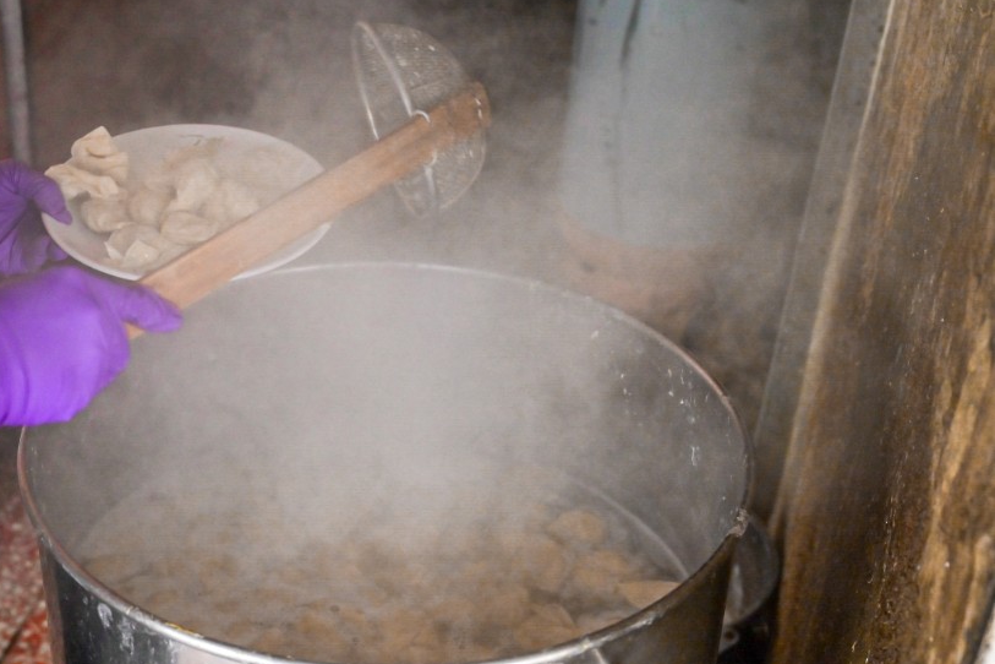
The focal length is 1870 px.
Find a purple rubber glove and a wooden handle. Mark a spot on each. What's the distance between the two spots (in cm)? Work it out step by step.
Purple rubber glove: at (40, 347), depth ≈ 112.3 cm
Wooden handle: at (320, 199), depth ≈ 129.7 cm
Gap across the image ≈ 20.6 cm
Depth gap = 129.7 - 112.3 = 17.4 cm
Straight-line distance = sqrt(gap across the image^2 + depth gap^2) = sqrt(20.6^2 + 17.4^2) = 27.0 cm
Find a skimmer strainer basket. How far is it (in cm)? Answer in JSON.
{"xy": [411, 93], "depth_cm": 141.0}
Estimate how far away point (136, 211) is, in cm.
155.3
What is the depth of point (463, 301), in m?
1.457
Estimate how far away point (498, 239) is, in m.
2.037
